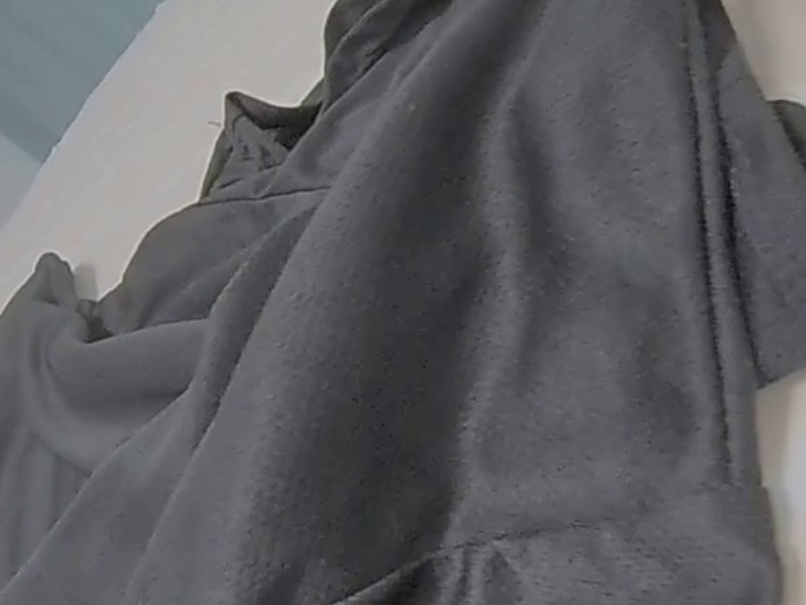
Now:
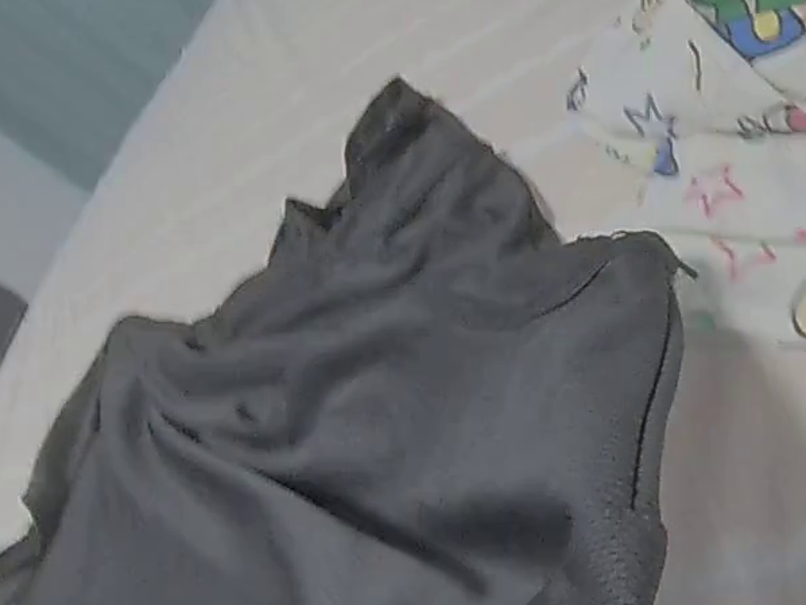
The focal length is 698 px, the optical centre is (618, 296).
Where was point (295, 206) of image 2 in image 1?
[241, 108]
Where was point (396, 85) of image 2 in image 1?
out of view
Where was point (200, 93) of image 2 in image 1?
[166, 39]
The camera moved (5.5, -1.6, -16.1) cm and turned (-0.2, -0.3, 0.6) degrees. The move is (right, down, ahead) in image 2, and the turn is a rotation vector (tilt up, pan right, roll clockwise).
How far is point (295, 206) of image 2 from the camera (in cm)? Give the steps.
Same point in image 1: (241, 108)
Lens distortion: too large to triangulate
Depth ≈ 40.0 cm
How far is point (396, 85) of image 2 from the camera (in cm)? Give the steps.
Same point in image 1: out of view, so can't triangulate
Depth ≈ 41.9 cm
